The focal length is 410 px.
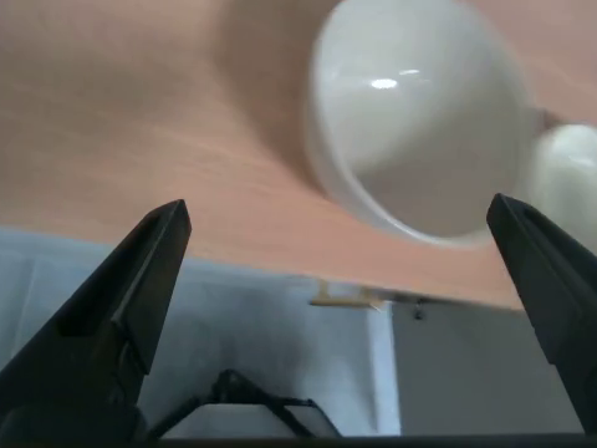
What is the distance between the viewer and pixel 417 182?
8.83 inches

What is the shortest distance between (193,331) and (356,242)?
0.782 m

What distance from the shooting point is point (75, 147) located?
0.167 m

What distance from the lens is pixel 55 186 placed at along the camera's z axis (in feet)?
0.527

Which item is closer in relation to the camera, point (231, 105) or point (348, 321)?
point (231, 105)

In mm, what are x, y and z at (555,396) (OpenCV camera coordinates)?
(356, 239, 539)

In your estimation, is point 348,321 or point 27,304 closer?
point 27,304

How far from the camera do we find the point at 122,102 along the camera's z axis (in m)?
0.179

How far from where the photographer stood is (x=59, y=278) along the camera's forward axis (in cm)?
81.9

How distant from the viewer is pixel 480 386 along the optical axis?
66.6cm

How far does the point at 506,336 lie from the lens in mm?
624

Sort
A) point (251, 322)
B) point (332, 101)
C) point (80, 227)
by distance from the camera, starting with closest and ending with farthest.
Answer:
1. point (80, 227)
2. point (332, 101)
3. point (251, 322)

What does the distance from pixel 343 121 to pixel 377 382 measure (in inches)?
38.78

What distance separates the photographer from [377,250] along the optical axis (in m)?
0.214

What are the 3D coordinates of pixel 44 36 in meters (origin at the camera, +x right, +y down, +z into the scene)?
(-0.107, -0.079, 0.172)

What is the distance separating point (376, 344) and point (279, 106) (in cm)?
96.6

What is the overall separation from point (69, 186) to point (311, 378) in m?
0.936

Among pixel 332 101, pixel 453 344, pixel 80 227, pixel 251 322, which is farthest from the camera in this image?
pixel 251 322

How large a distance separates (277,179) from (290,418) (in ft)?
2.268

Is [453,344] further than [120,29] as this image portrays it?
Yes

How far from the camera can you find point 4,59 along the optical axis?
16.4cm

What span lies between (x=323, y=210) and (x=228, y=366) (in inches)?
32.13

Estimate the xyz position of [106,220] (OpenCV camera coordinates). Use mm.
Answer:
(-78, -1, 165)
